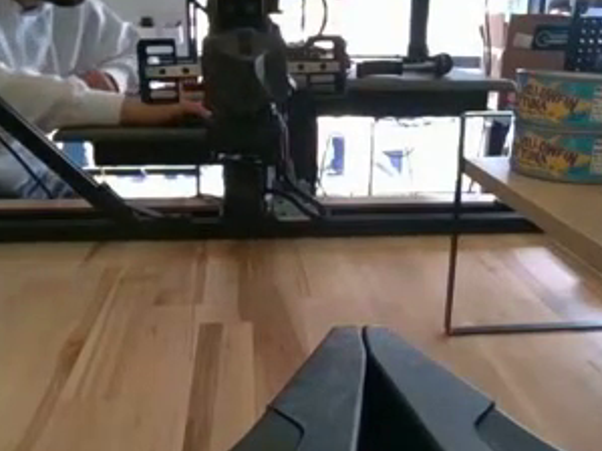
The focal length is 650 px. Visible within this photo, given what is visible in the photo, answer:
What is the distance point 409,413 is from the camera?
0.245 ft

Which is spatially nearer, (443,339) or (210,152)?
(443,339)

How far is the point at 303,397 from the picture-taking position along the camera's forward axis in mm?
78

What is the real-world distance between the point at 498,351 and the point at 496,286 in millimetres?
137

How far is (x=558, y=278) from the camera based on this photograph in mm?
653

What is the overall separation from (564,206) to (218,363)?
26.6 centimetres

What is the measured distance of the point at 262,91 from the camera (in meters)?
0.55

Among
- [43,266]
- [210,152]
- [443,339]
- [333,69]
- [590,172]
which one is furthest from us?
[210,152]

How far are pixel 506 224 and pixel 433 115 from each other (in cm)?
38.7

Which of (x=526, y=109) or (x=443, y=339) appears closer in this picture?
(x=526, y=109)

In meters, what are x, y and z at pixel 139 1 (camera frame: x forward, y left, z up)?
(3.082, 0.748, 1.043)

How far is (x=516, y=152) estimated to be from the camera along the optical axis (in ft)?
1.46

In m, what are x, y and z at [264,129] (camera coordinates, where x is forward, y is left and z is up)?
(0.718, 0.039, 0.103)

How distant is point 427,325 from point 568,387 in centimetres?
12.9

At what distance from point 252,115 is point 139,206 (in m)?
0.18

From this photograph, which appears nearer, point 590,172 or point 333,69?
point 590,172

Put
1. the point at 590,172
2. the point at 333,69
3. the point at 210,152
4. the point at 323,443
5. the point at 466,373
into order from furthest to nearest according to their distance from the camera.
1. the point at 210,152
2. the point at 333,69
3. the point at 466,373
4. the point at 590,172
5. the point at 323,443

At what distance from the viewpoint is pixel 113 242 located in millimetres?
746

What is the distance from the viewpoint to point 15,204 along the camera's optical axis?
780mm

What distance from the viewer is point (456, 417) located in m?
0.07

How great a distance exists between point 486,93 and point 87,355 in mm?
863

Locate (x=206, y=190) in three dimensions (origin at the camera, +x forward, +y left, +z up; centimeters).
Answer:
(86.3, 12.3, 4.6)

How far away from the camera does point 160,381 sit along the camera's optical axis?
46.0 centimetres
